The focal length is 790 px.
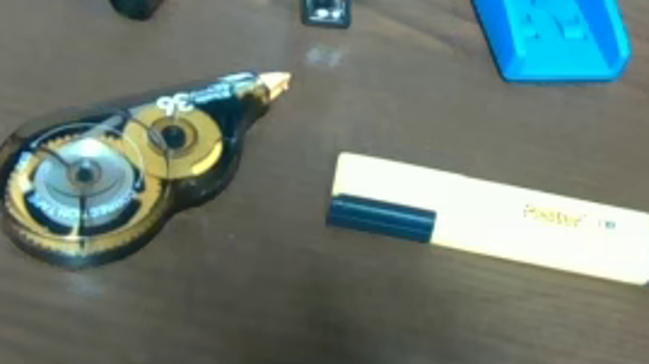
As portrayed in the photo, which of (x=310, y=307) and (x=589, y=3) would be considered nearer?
(x=310, y=307)

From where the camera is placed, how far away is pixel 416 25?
0.313 meters

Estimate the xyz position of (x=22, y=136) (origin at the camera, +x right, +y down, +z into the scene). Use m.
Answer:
(-0.087, -0.014, 0.247)

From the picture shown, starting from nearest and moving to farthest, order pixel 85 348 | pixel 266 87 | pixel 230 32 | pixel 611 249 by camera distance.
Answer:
pixel 85 348 → pixel 611 249 → pixel 266 87 → pixel 230 32

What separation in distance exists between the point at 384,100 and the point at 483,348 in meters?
0.100

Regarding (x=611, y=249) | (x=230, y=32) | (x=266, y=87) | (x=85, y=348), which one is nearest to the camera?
(x=85, y=348)

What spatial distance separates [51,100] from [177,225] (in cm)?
6.2

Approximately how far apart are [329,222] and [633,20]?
7.30 inches

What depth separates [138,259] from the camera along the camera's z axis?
238 millimetres

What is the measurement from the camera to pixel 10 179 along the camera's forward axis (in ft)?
0.775

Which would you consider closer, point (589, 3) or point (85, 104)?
point (85, 104)

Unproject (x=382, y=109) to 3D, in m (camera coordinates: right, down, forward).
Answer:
(0.022, -0.026, 0.284)

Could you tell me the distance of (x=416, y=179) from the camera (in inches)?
9.76

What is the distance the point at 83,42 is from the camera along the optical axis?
282mm

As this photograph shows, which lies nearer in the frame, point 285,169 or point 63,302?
point 63,302

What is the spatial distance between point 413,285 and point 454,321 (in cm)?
1.7

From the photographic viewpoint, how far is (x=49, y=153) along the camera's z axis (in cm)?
24.0

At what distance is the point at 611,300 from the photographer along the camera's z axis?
0.821ft

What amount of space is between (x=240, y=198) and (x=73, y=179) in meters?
0.048

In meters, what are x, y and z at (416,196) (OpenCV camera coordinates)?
(0.029, 0.004, 0.245)

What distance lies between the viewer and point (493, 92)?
11.70 inches

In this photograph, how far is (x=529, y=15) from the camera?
0.315m

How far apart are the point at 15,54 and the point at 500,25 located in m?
0.172
